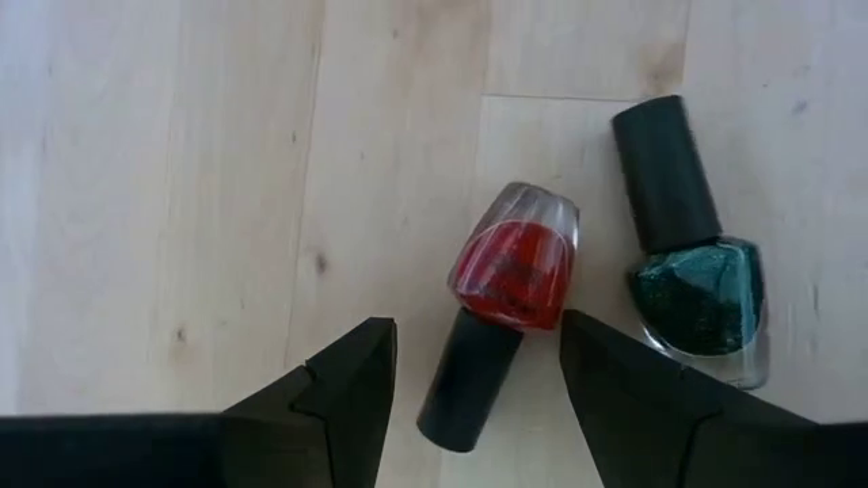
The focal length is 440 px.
Depth to the dark green bottle @ [697, 290], please. In centimeters, please. A rough figure will do.
9 centimetres
My fingers vs the dark green bottle @ [697, 290]: how far apart, left to right, in centimeters? A rough figure will do.
right: 4 centimetres
Where along the depth axis is the red nail polish bottle @ [510, 273], counting from the camera, in centimeters? A rough figure will do.
9 centimetres
pointing at the red nail polish bottle @ [510, 273]: required horizontal and vertical move
In centimeters, please. A rough figure will do.
right: 1 centimetre / up: 2 centimetres
